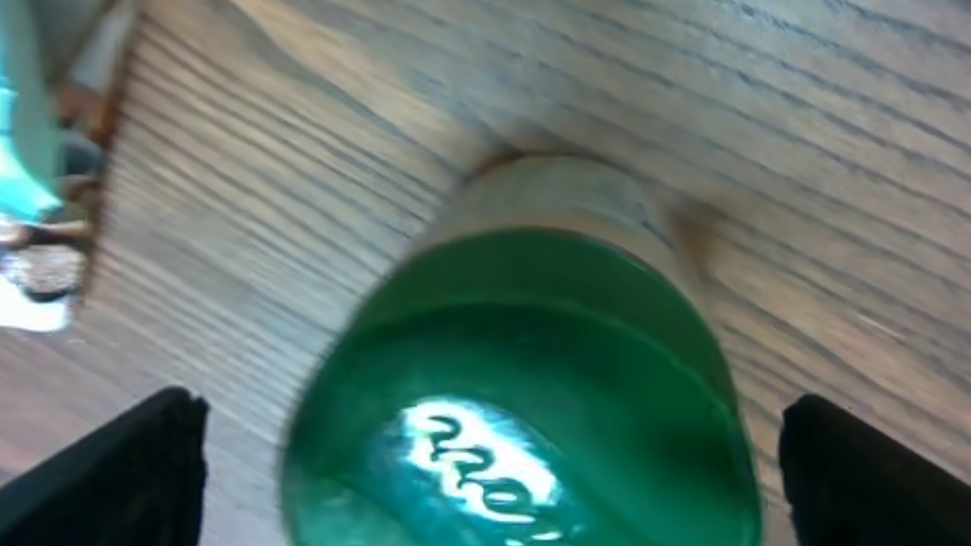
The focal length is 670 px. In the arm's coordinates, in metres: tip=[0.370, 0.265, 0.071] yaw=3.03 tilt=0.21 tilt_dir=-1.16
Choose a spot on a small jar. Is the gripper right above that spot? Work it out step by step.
Small jar: at (517, 414)
Where the gripper would land: (509, 428)
Gap right in the image ≈ 0.003 m
Gap up in the image ≈ 0.010 m
Image right, in the arm's axes = (cos(yaw), sin(yaw)) = (cos(3.03), sin(3.03)) = (-0.994, 0.111)
Image up, in the arm's axes = (-sin(yaw), cos(yaw)) = (-0.111, -0.994)
Move = gap right × image right + gap up × image up = 0.003 × (-0.994, 0.111) + 0.010 × (-0.111, -0.994) = (-0.004, -0.010) m
New position = tip + move = (0.370, 0.265) + (-0.004, -0.010) = (0.366, 0.255) m
Distance to move = √((-0.004)² + (-0.010)²) = 0.011 m
Lined up (within 0.02 m)? 0.011 < 0.02, so yes
